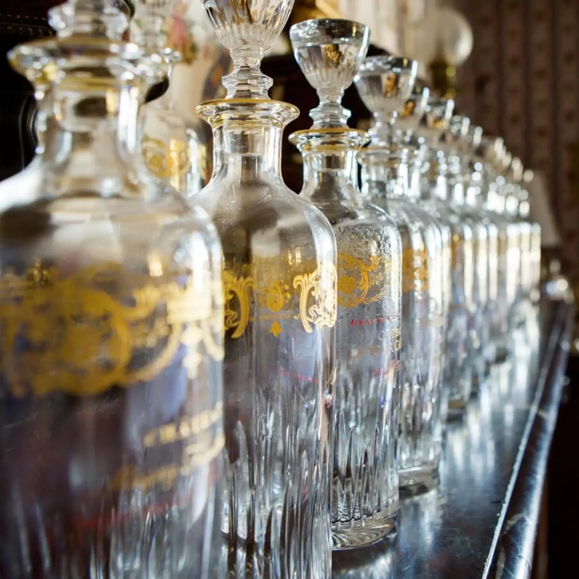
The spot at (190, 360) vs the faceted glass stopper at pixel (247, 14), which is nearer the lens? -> Closer: the spot at (190, 360)
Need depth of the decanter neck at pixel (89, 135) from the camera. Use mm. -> Its depth is about 441 millimeters.
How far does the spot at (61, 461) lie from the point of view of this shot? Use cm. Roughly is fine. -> I'd estimate 43 centimeters.
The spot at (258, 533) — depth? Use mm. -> 526 millimeters.
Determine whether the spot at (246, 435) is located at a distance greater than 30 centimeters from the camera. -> yes
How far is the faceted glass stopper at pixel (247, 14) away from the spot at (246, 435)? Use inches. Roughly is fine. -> Roughly 8 inches in a straight line.
